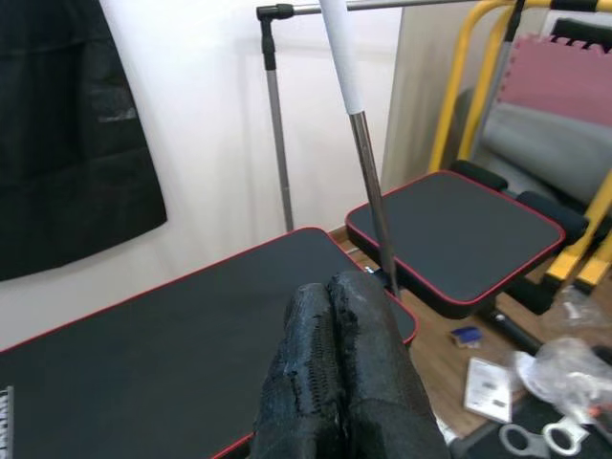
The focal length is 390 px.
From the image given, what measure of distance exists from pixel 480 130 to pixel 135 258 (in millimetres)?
1065

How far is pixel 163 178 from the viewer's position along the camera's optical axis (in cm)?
88.6

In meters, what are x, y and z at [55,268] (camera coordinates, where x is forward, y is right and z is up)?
(0.801, -0.551, -0.086)

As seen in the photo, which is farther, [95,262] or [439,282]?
[95,262]

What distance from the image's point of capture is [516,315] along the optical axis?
1.114 meters

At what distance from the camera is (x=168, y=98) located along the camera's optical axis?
0.799m

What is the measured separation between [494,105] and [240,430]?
4.160 feet

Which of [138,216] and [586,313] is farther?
[586,313]

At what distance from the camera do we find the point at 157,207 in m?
0.866

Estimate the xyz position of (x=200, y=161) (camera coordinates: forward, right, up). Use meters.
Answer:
(0.916, -0.278, 0.159)

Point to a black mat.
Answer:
[144, 355]

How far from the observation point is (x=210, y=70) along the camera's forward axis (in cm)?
81.6

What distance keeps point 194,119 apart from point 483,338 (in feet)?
3.049

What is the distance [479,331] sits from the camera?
1.048 metres

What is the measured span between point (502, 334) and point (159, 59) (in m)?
1.076

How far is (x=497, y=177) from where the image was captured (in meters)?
0.811

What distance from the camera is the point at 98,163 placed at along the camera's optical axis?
745 millimetres

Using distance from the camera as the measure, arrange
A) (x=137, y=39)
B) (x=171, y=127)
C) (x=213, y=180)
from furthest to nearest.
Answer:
(x=213, y=180) > (x=171, y=127) > (x=137, y=39)
